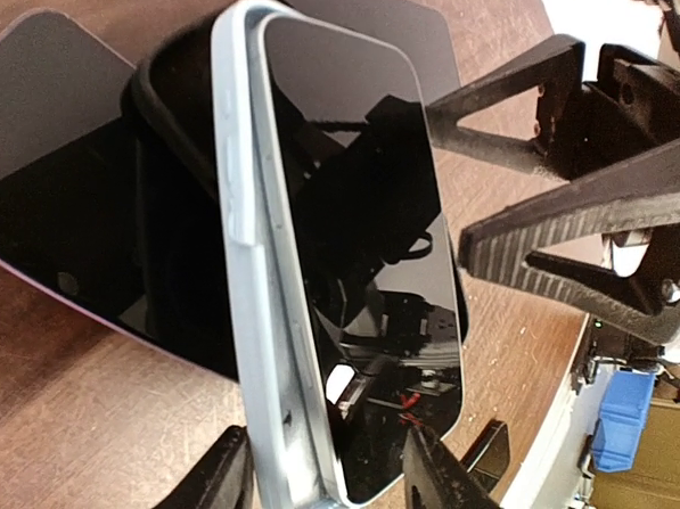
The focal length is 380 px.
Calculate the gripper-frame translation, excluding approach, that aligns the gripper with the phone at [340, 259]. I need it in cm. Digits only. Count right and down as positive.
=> +0.2, -4.4
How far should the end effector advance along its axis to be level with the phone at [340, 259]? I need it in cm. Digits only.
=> 2.4
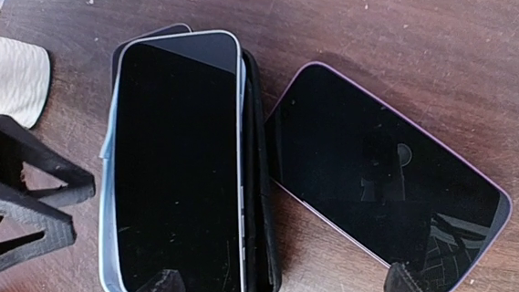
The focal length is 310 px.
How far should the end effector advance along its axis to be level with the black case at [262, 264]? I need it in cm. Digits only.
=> 4.7
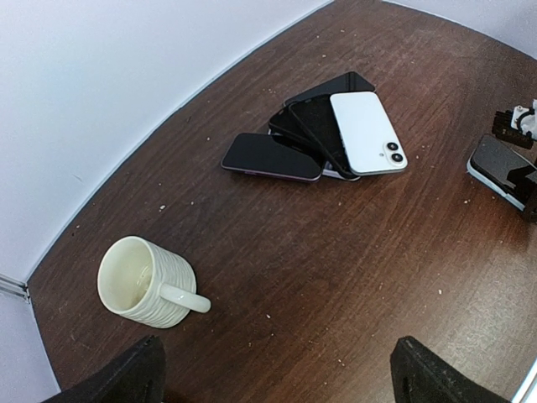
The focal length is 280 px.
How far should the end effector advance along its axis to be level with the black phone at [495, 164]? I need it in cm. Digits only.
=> 23.4
